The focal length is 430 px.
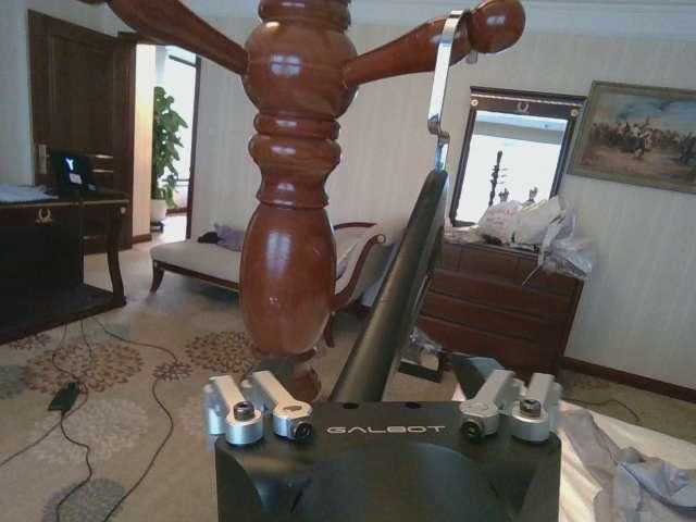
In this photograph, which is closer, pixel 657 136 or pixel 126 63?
pixel 657 136

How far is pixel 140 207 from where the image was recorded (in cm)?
455.7

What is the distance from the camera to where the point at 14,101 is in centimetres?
343.6

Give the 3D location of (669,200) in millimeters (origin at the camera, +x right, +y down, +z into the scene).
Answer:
(2093, -436, 2792)

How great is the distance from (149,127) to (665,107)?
444.9 centimetres

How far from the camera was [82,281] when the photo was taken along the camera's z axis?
10.083ft

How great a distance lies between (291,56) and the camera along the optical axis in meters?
0.292

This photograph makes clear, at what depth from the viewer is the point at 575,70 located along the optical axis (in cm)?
282.6

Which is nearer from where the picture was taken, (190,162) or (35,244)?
(35,244)

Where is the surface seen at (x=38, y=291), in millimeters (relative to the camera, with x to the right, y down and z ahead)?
(-2037, 164, 2769)

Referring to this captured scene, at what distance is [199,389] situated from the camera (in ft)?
7.341

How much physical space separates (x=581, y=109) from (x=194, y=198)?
10.676 feet

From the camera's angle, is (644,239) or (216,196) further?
(216,196)

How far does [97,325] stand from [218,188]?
1.651 metres

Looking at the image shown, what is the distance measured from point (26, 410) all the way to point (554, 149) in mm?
3346

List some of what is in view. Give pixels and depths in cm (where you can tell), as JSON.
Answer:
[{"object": "black clothes hanger", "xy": [394, 297]}, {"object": "wooden post", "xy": [284, 208], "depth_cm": 33.4}]

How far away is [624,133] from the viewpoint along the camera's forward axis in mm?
2795

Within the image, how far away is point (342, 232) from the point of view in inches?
134.70
